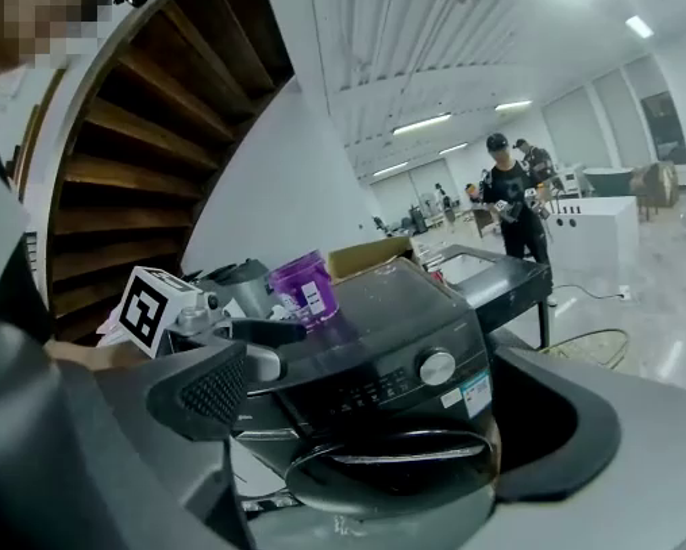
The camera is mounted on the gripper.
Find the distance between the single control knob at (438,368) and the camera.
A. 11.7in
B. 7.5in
A. 11.7in
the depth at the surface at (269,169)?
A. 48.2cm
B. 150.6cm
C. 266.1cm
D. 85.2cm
B. 150.6cm
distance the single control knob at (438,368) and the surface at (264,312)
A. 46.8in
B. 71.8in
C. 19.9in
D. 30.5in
A. 46.8in
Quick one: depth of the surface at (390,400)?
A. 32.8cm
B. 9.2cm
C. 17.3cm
A. 32.8cm
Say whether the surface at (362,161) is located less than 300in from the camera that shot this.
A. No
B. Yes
B. Yes
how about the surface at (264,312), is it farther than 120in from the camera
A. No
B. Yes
A. No
